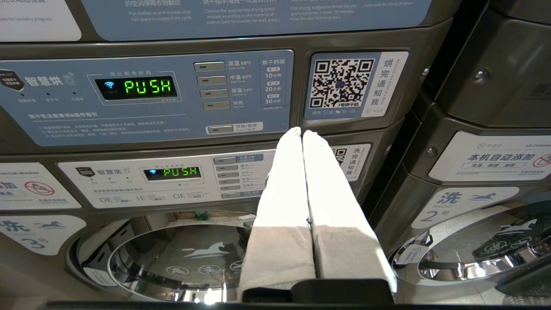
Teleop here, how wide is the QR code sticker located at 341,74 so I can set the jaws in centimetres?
6.2

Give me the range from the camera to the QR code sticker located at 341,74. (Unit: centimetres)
29.4

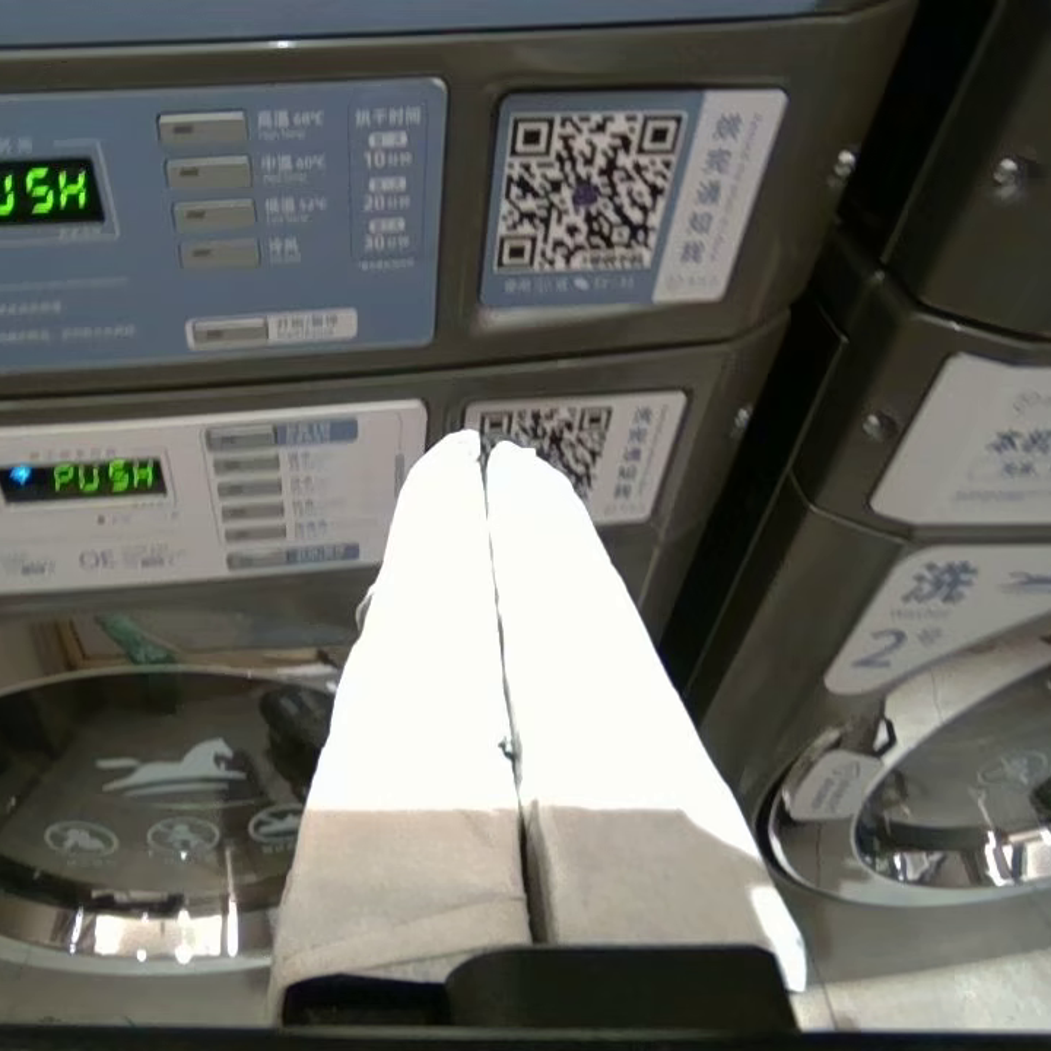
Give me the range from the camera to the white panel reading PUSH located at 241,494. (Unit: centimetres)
43.4

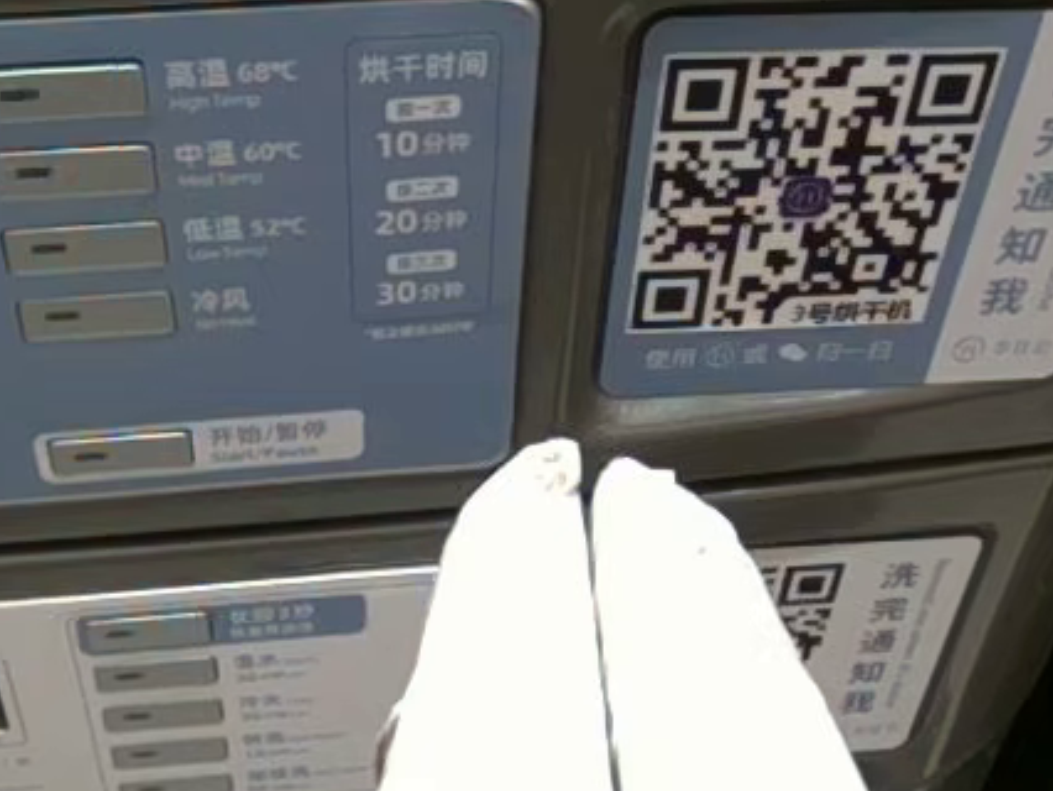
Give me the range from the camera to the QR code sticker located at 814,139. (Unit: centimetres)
29.5

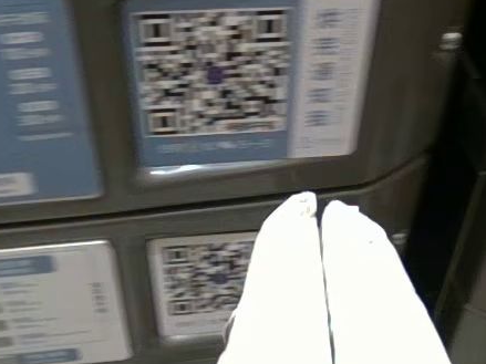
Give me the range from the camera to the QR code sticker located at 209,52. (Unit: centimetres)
29.9

